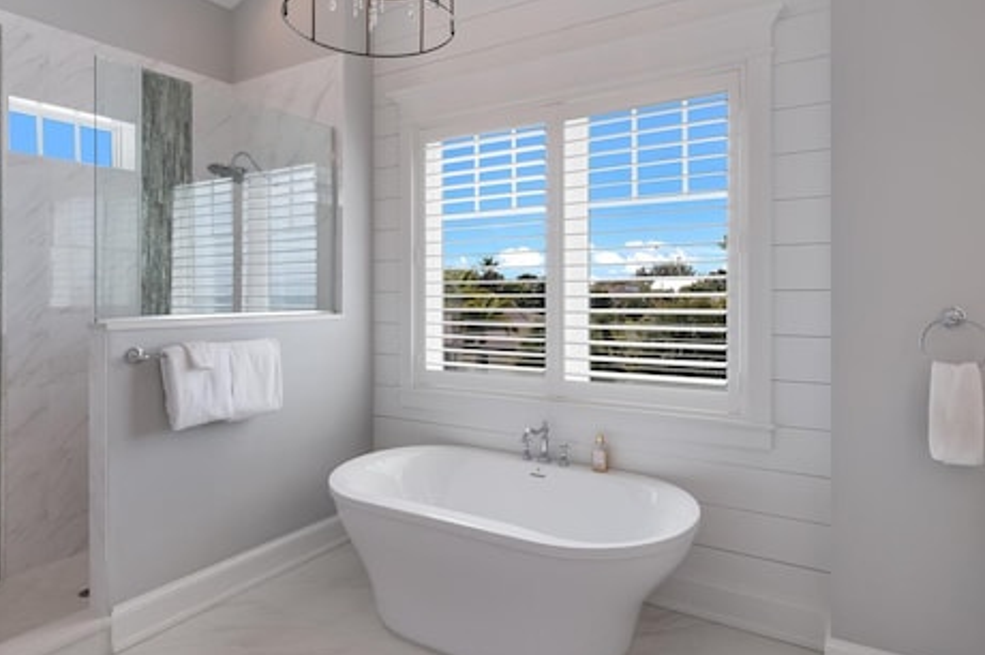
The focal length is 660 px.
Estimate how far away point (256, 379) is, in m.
2.754
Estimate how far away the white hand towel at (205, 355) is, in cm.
255.8
